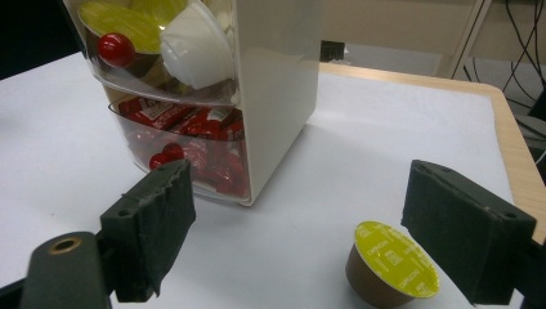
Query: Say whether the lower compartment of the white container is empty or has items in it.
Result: The lower compartment has items in it.
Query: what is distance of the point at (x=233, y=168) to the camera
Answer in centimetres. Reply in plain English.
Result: Approximately 19.6 centimetres.
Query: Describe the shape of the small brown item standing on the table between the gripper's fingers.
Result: It is a short, round cup that tapers towards its base.
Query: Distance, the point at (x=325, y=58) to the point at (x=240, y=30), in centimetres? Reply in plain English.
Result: Just about 208.5 centimetres.
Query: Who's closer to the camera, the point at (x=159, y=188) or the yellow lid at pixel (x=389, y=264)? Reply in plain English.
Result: The point at (x=159, y=188) is nearer the lens.
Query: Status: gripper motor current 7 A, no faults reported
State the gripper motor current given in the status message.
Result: 7 A
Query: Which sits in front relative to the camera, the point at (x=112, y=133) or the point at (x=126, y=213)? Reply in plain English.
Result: It looks like the point at (x=126, y=213) is nearer.
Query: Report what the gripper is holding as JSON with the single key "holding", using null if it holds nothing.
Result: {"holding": null}
